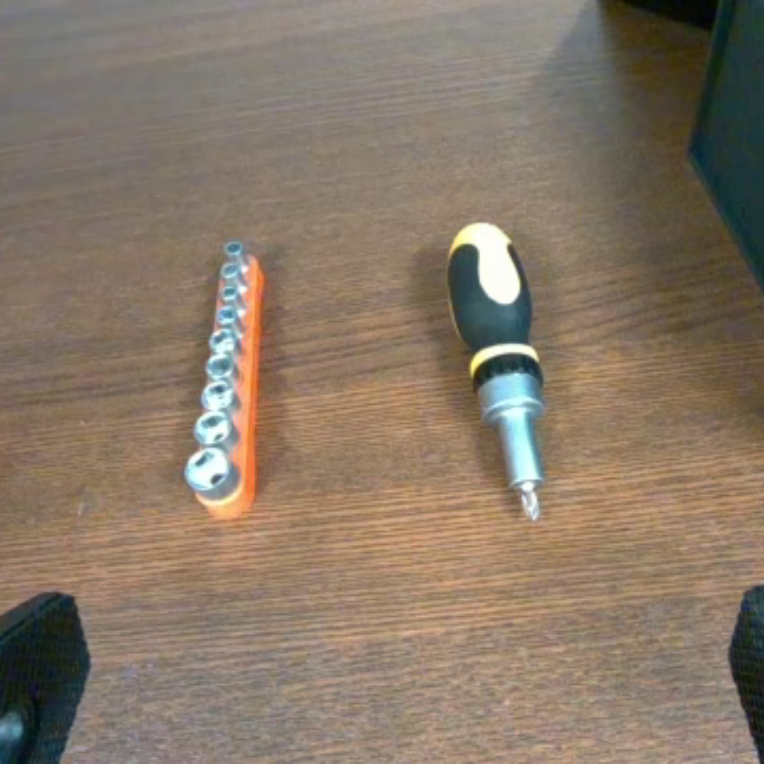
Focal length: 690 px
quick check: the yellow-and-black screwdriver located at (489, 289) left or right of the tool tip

right

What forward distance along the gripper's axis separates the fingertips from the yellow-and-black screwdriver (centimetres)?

16.9 cm

